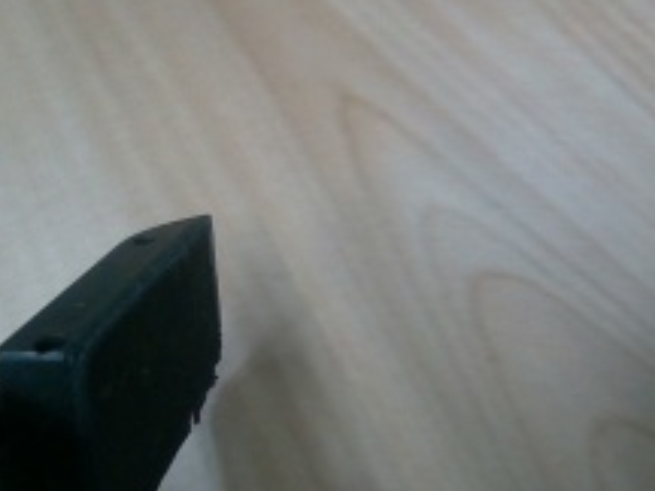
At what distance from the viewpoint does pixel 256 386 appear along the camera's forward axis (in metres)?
0.107

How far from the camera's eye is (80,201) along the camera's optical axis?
0.130m

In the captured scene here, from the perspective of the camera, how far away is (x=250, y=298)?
11.5cm

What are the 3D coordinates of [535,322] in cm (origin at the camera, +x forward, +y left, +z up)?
(10.3, -3.3, -1.2)

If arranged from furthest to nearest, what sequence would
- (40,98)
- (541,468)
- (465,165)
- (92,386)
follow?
1. (40,98)
2. (465,165)
3. (541,468)
4. (92,386)

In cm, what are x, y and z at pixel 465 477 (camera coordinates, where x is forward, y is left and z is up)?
(9.5, -2.0, -3.4)

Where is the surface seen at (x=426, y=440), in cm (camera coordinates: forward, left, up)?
(9.8, -1.5, -2.9)

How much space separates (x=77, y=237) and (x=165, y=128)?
2.7 centimetres

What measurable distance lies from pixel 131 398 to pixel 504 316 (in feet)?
0.192

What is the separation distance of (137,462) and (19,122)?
0.308 feet

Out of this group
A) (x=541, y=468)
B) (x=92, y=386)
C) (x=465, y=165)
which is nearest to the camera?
(x=92, y=386)

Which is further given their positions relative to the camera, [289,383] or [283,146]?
[283,146]

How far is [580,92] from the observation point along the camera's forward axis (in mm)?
122

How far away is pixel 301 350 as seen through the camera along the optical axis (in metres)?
0.109

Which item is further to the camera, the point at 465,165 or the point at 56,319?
the point at 465,165

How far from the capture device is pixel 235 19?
0.146 metres

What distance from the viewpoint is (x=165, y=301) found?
80mm

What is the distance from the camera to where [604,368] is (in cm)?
9.8

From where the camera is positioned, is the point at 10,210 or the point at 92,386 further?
the point at 10,210

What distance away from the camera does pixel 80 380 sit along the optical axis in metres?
0.064

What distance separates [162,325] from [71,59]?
0.093 m

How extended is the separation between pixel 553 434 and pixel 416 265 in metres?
0.035
